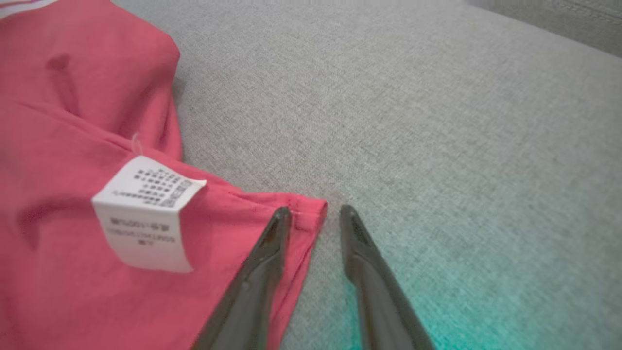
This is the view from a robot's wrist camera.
Q1. Tell me how far into the scene pixel (503, 44) sits, measured from the camera. Report lengths in millimetres. A rough figure will do. Spell it out.
A1. one hundred forty-eight millimetres

Q2. What depth does the camera see pixel (186, 63) at? Report lengths in millimetres. A rough figure will do. Spell it out.
A2. one hundred ninety-one millimetres

Q3. Tell me the distance between the camera and pixel (388, 68). Report lengths in millimetres. A rough figure will do. Spell it out.
A3. one hundred forty-six millimetres

